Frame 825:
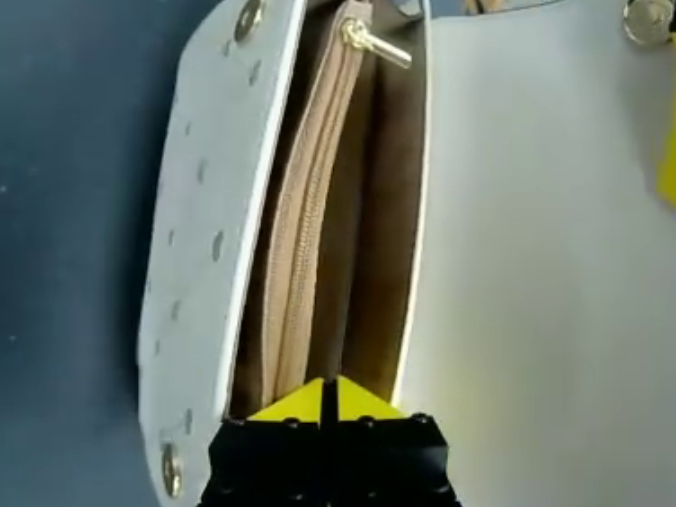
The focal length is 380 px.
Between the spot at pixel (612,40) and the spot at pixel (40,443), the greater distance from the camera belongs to the spot at pixel (40,443).
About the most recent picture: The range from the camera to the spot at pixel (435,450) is 7 cm.
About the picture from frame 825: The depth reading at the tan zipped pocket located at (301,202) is 10 cm.
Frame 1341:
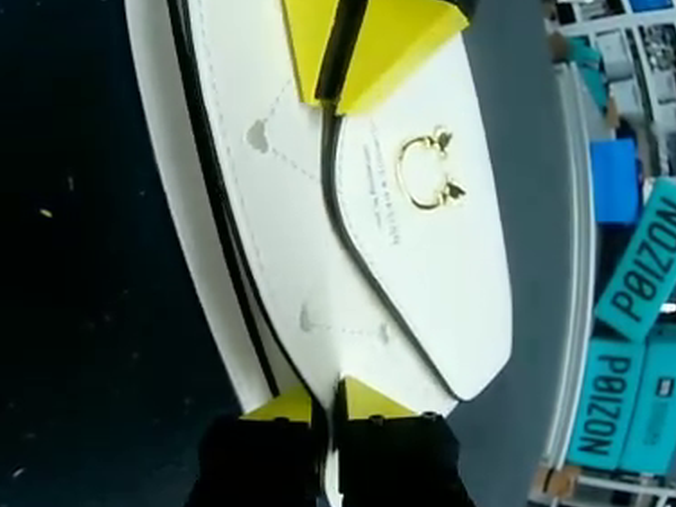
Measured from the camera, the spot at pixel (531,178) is 33 cm away.
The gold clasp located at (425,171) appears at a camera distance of 13 cm.
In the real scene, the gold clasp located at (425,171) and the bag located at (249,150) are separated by 7 cm, point to point.
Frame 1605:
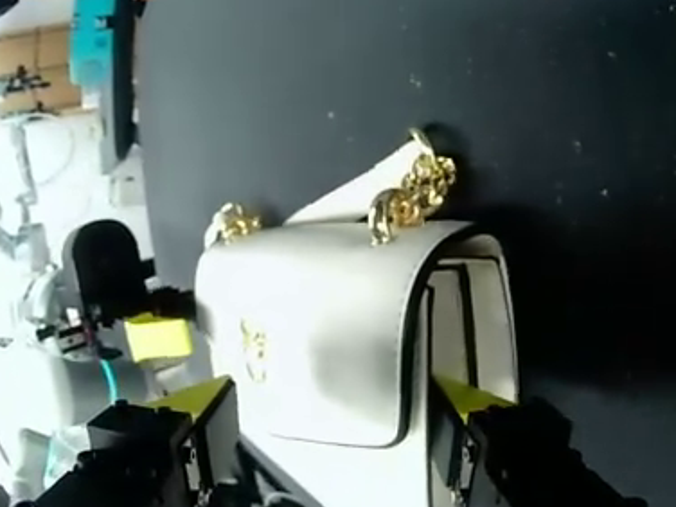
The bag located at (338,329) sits 11 cm from the camera.
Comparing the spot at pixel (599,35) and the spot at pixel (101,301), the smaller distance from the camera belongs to the spot at pixel (599,35).
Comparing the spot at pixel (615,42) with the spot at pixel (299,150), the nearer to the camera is the spot at pixel (615,42).
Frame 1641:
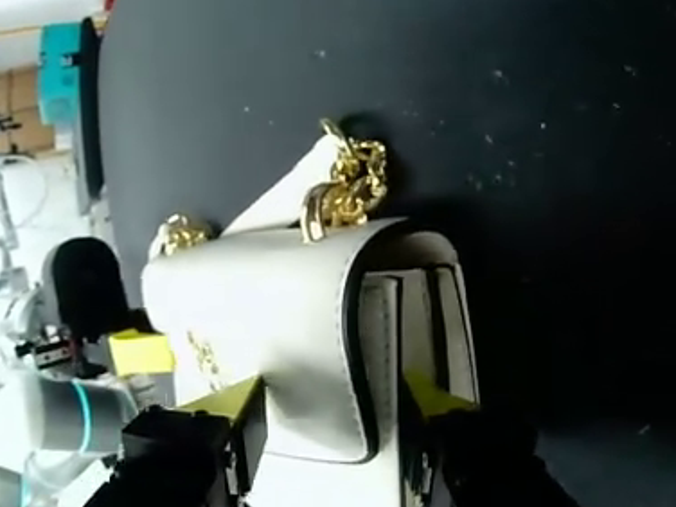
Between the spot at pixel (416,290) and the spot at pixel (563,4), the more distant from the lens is the spot at pixel (416,290).
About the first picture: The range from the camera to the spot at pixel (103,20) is 15 cm.
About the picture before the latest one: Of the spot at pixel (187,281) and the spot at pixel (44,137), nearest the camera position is the spot at pixel (187,281).
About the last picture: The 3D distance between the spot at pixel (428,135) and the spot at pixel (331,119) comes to 4 cm.
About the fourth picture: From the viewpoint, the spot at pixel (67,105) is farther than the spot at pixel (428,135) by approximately 98 cm.
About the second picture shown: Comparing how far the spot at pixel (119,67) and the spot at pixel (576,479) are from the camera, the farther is the spot at pixel (576,479).
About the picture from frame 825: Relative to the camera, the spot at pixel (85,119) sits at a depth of 15 cm.
